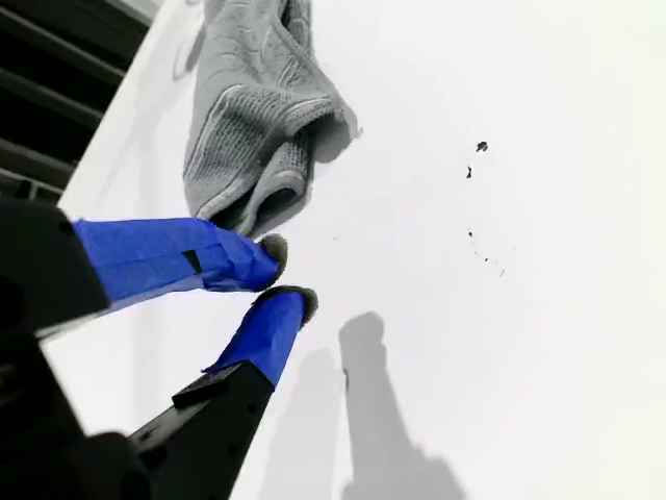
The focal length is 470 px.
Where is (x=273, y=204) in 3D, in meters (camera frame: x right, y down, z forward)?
(-0.030, -0.021, 0.217)

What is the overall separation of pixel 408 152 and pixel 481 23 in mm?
47

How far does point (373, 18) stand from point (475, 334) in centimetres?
14.9

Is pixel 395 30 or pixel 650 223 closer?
pixel 650 223

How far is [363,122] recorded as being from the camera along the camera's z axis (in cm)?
19.0

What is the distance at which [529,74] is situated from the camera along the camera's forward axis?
0.14 meters

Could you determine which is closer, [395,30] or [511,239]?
[511,239]

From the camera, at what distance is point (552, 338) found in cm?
11.3

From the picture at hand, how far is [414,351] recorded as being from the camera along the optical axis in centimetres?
14.0

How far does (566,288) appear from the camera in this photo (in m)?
0.11

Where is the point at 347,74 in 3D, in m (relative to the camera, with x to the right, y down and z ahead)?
(0.004, -0.078, 0.209)

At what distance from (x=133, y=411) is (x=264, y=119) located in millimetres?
179

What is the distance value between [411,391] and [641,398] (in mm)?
58

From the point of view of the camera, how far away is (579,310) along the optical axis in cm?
11.0

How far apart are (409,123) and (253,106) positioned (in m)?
0.06

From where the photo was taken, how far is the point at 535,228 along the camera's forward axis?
4.87 inches

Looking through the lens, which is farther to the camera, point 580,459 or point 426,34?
point 426,34

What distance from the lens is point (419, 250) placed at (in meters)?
0.15

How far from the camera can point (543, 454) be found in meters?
0.11

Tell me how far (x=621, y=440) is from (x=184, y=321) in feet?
0.68

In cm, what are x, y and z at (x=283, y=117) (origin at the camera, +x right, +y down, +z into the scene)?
(-2.1, -5.1, 18.3)
